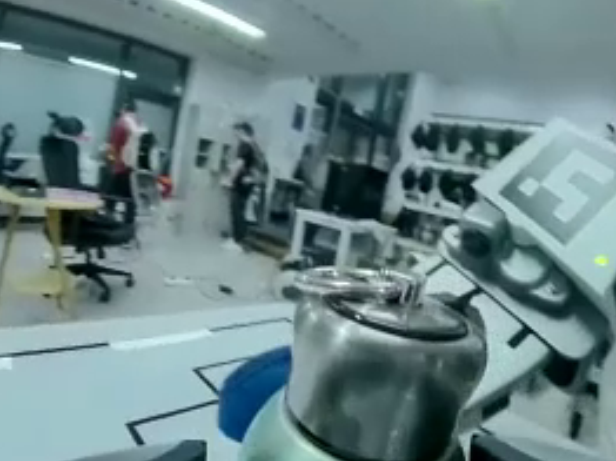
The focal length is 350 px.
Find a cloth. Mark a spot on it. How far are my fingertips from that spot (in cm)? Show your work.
Where the fingertips would meet: at (372, 427), depth ≈ 11.0 cm
Cloth: at (252, 391), depth ≈ 15.6 cm
Ahead = object depth - fingertip depth = 15.6 - 11.0 = 4.6 cm
Right of the fingertips ≈ -5.2 cm
Down from the fingertips ≈ 0.5 cm
Total distance = sqrt(ahead^2 + right^2 + down^2) = sqrt(4.6^2 + (-5.2)^2 + 0.5^2) = 7.0 cm
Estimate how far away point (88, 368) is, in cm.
24.1
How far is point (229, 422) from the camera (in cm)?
15.5
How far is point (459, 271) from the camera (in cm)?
19.9
